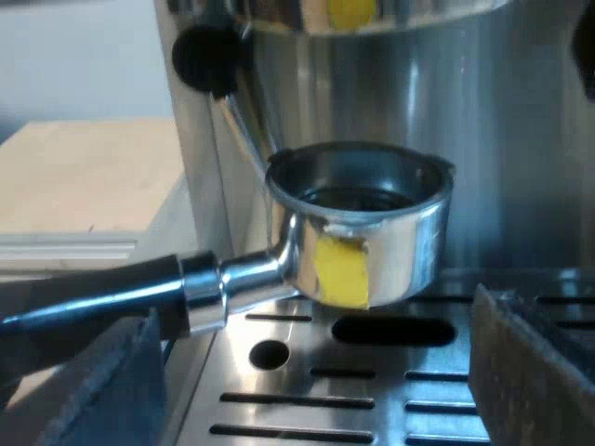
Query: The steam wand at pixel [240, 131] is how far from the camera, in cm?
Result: 25.5 cm
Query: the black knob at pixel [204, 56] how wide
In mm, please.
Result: 28 mm
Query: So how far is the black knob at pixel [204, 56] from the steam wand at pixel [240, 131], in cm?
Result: 3.6 cm
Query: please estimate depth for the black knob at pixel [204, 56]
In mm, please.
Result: 237 mm
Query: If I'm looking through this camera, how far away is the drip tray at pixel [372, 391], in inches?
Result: 9.4 in
